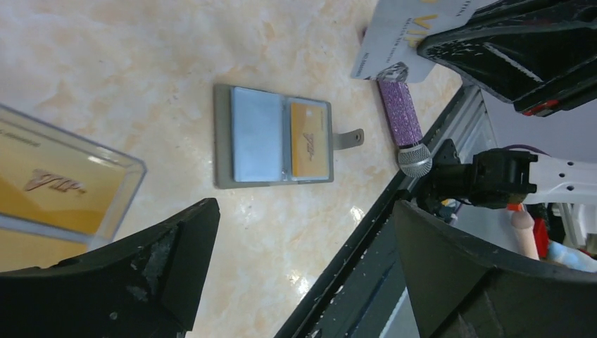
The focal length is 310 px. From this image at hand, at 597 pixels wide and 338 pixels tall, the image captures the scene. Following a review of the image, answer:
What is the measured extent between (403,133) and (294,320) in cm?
30.3

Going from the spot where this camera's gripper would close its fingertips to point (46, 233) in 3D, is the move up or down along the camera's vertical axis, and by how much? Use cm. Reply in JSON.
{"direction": "down", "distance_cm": 2.5}

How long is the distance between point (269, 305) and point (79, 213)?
0.683 ft

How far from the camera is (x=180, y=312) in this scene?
10.7cm

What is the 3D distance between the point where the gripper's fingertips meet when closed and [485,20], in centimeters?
15.3

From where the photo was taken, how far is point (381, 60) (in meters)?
0.208

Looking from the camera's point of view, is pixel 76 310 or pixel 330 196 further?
pixel 330 196

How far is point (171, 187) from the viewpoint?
0.894 feet

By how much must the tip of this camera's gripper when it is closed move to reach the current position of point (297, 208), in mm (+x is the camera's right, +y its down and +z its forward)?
(-7, 28, 215)

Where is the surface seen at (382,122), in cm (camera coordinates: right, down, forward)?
(12.4, -7.4, 47.8)

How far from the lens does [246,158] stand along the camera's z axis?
0.308 meters

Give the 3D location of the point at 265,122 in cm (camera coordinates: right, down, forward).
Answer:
(-4.1, -4.9, 32.4)

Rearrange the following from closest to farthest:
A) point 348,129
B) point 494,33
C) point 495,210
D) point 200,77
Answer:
point 494,33, point 200,77, point 348,129, point 495,210

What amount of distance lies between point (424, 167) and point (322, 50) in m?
0.233

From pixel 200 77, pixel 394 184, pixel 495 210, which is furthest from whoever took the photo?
pixel 495 210

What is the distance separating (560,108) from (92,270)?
0.260 meters

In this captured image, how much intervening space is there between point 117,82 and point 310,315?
325mm

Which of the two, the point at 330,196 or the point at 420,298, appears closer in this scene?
the point at 420,298

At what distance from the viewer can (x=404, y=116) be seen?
1.491 feet

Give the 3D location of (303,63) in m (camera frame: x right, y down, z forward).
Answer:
(-0.001, -0.131, 0.376)

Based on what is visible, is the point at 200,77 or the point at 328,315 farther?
the point at 328,315

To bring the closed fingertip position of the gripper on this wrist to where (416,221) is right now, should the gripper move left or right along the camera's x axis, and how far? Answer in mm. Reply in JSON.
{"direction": "right", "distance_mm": 44}

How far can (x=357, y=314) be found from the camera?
1.387ft

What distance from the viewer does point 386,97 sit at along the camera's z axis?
463 millimetres

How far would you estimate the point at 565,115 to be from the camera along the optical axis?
2.126 ft

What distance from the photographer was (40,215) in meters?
0.208

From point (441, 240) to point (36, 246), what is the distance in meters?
0.253
